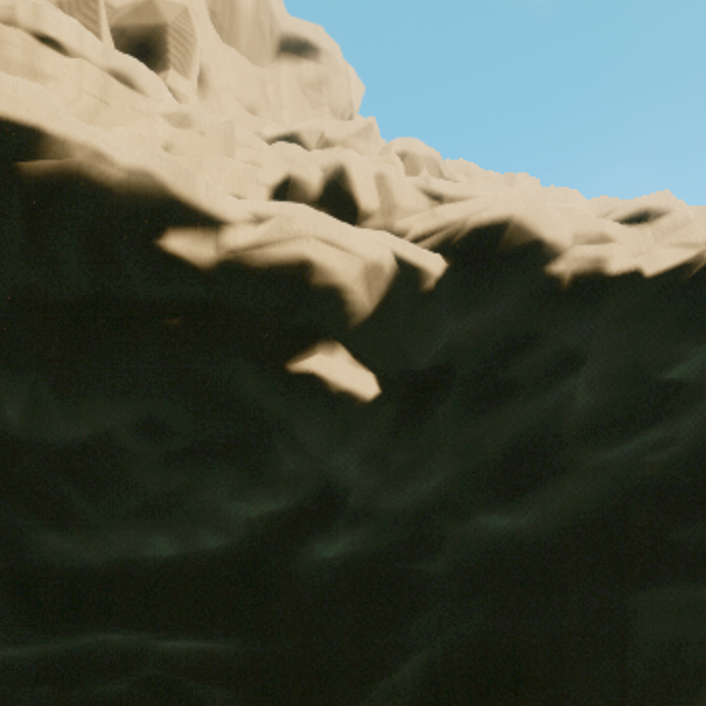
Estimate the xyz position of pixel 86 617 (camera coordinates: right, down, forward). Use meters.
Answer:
(-3.50, 3.47, 8.03)

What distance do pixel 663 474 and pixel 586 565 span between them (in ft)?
6.58

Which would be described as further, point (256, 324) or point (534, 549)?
point (534, 549)

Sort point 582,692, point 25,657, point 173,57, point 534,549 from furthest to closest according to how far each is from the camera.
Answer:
point 173,57 → point 582,692 → point 534,549 → point 25,657

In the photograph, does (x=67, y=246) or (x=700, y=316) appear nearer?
(x=67, y=246)

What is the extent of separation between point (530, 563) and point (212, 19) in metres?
21.7

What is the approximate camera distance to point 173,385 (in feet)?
22.5

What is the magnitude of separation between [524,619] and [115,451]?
8328mm

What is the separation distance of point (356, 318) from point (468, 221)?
1997mm

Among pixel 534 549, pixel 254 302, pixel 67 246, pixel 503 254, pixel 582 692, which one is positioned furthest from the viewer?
pixel 582 692

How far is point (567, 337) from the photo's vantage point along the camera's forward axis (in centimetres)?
926

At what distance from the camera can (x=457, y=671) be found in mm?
11813

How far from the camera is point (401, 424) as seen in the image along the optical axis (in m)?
8.41

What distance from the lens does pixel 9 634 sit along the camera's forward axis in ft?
27.0

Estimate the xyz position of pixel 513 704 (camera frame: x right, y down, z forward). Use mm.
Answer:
(2924, 6571, 12341)

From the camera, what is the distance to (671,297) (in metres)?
9.26

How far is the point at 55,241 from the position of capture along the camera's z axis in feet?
20.1

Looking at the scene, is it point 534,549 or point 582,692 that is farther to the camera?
point 582,692

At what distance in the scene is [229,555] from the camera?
355 inches

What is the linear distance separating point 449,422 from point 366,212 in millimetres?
3118

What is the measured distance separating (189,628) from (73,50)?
898cm

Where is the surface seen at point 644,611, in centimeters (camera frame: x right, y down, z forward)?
(528, 482, 1275)

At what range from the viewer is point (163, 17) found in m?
19.8
